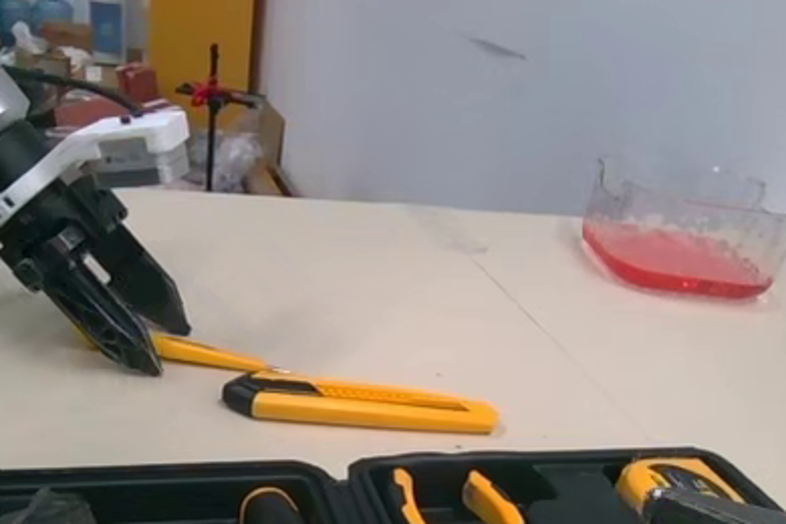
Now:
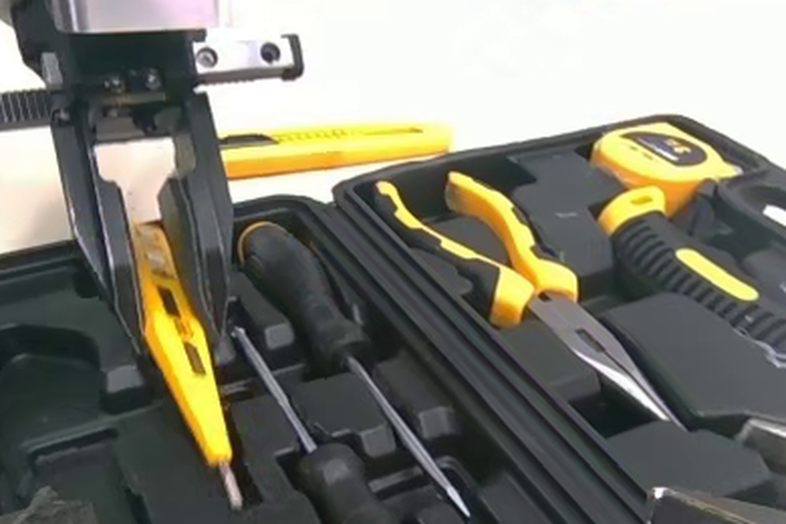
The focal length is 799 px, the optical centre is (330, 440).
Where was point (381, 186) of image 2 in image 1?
[398, 474]
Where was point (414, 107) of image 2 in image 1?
[464, 382]
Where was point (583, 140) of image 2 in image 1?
[613, 460]
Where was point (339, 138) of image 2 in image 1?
[384, 401]
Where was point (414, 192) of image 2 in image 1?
[432, 483]
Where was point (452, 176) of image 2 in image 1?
[473, 475]
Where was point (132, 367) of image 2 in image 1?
out of view
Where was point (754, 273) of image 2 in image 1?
out of view
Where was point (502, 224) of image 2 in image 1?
out of view
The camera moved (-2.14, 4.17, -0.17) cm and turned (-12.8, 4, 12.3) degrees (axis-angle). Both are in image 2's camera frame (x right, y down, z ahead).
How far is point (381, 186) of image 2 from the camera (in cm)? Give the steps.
Same point in image 1: (398, 474)
Lens distortion: small
Corrected for the turn = (398, 474) rotated by (12.8, -4, -12.3) degrees = (329, 286)
Disparity in y = 286 - 186 = 100 px
Pixels from centre = 286 - 440 = -154 px
Depth = (focal length × move down - pixels from centre × move ahead) / disparity = (799 × 4.17 - (-154) × (-0.17)) / 100 = (3331.83 - 26.18) / 100 = 3305.65 / 100 = 33.1 cm
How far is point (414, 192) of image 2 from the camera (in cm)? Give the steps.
Same point in image 1: (432, 483)
Lens distortion: small
Corrected for the turn = (432, 483) rotated by (12.8, -4, -12.3) degrees = (365, 288)
Disparity in y = 288 - 192 = 96 px
Pixels from centre = 288 - 440 = -152 px
Depth = (focal length × move down - pixels from centre × move ahead) / disparity = (799 × 4.17 - (-152) × (-0.17)) / 96 = (3331.83 - 25.84) / 96 = 3305.99 / 96 = 34.4 cm
